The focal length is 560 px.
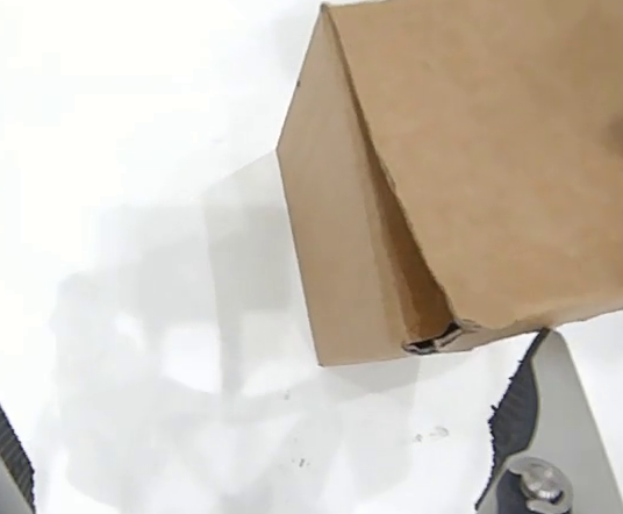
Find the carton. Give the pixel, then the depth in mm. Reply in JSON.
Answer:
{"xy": [522, 176], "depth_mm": 120}

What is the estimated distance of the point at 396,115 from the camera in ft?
0.407

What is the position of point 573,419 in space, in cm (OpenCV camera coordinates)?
(4.7, 2.9, 10.2)

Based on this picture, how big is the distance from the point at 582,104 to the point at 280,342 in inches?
4.36

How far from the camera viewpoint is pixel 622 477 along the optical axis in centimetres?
20.4

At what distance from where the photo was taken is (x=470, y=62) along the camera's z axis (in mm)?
131

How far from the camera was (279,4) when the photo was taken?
0.215 metres

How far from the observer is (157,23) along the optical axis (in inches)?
8.04

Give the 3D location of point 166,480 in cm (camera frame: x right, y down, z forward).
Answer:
(-4.7, 7.3, 17.3)

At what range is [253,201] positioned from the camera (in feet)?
0.648

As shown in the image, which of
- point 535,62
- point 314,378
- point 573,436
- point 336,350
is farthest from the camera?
point 314,378

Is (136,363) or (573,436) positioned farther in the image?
(136,363)

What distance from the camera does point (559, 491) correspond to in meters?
0.086

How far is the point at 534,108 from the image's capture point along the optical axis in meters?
0.127

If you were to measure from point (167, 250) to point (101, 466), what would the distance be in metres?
0.075

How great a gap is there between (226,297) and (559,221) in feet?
0.356

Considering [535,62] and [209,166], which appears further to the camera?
[209,166]

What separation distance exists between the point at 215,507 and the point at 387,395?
0.070m
